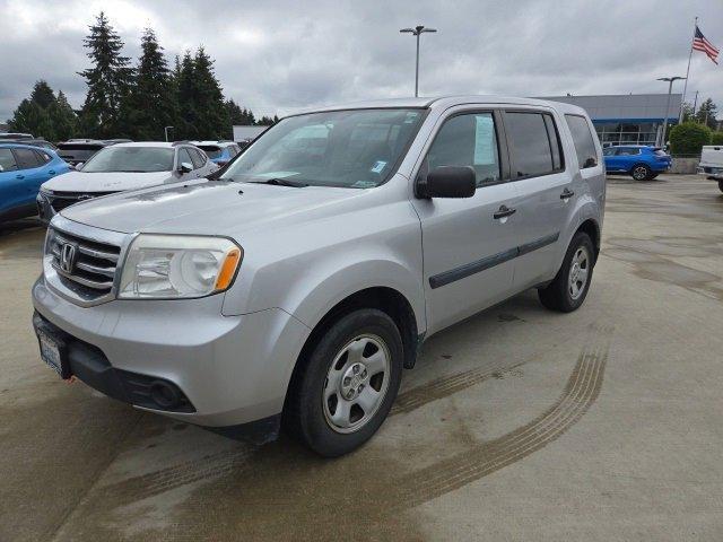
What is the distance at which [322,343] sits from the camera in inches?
95.0

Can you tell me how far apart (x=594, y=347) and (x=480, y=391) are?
1305mm

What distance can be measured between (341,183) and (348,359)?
981 mm

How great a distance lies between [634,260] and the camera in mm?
7438

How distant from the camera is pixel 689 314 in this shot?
5.03m

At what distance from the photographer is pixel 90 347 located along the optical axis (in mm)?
2320

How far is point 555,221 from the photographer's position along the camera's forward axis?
425 centimetres

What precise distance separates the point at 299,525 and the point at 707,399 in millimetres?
2662

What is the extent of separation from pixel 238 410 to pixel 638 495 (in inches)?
72.4

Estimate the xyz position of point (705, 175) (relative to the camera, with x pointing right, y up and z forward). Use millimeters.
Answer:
(10415, 2890, 16359)

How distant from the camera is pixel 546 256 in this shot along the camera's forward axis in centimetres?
423

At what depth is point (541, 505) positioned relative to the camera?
7.85 ft

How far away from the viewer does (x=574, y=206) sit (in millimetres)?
4535

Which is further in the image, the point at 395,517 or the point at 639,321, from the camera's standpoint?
the point at 639,321

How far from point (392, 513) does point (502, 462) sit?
679 mm

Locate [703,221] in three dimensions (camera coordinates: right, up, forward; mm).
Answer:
(7199, 1035, 11383)

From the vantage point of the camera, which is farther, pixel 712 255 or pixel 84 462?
pixel 712 255

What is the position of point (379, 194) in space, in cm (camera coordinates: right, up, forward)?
(9, 39, 278)

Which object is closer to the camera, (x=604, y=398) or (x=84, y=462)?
(x=84, y=462)

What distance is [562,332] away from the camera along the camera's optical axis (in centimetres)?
454

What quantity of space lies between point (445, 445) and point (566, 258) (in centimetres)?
242

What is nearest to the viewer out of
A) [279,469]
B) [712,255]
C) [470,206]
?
[279,469]

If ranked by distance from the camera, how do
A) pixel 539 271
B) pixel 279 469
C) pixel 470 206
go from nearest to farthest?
pixel 279 469 → pixel 470 206 → pixel 539 271
